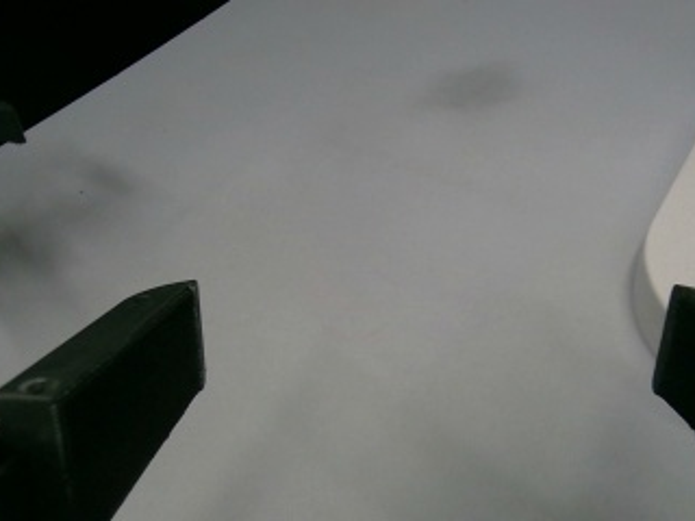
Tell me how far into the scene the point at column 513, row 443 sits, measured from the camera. 6 inches
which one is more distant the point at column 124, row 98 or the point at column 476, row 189 the point at column 124, row 98
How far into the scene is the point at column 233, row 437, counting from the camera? 8 inches
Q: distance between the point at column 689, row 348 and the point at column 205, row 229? 11 inches
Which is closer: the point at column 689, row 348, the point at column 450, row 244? the point at column 689, row 348
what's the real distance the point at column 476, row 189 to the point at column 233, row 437 7 inches
